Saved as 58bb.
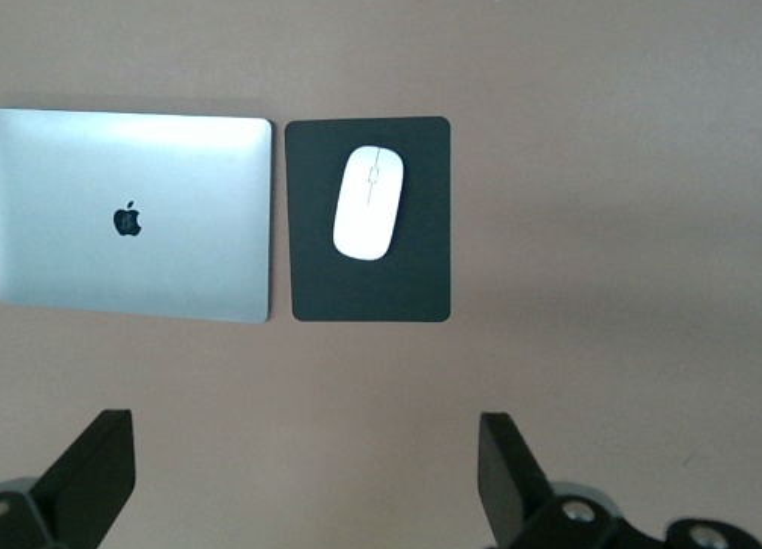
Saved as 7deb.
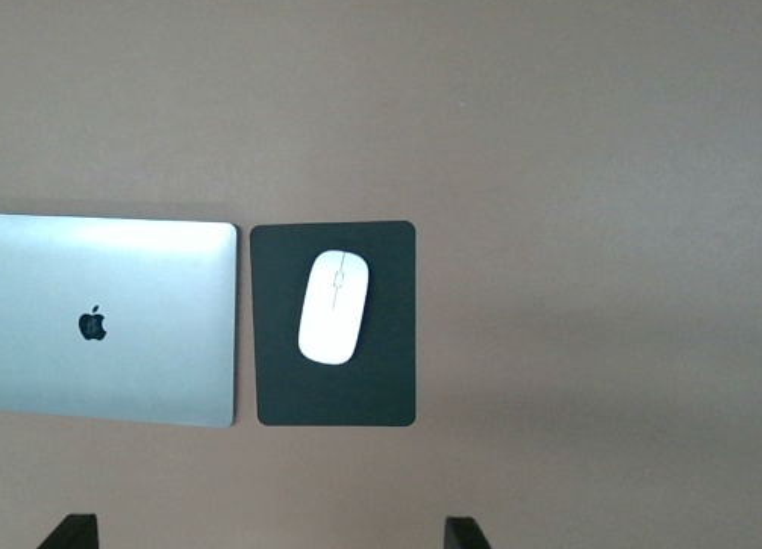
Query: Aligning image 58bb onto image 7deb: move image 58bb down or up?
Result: Down.
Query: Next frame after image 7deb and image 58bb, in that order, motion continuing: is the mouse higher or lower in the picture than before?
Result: Higher.
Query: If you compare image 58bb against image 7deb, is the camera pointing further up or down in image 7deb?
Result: Up.
